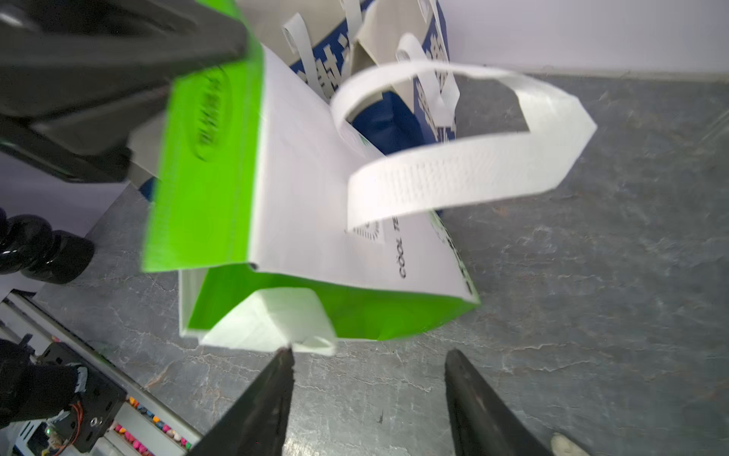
Sideways adjustment for the bag at pixel column 315, row 198?
Answer: Left by 0.9 in.
Need depth of the bag at pixel column 315, row 198 from the camera.
Answer: ~4.3 in.
vertical offset, wrist-cam image, gripper line to the bag at pixel column 315, row 198
Answer: Up by 1.9 in.
